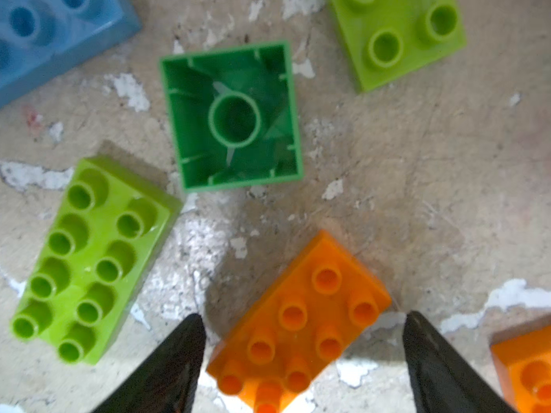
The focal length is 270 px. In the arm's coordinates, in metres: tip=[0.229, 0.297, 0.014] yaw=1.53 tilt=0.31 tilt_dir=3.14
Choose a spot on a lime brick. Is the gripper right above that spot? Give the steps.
Lime brick: pixel (97, 260)
Spot straight below the gripper: (303, 328)
Gap right in the image ≈ -0.062 m
Gap up in the image ≈ 0.028 m
Image right, in the arm's axes = (cos(yaw), sin(yaw)) = (cos(1.53), sin(1.53)) = (0.041, 0.999)
Image up, in the arm's axes = (-sin(yaw), cos(yaw)) = (-0.999, 0.041)
Move = gap right × image right + gap up × image up = -0.062 × (0.041, 0.999) + 0.028 × (-0.999, 0.041) = (-0.031, -0.061) m
Goal = tip + move = (0.229, 0.297) + (-0.031, -0.061) = (0.198, 0.236) m
Distance to move = √((-0.031)² + (-0.061)²) = 0.068 m
Lined up (within 0.02 m)? 0.068 ≥ 0.02, so no
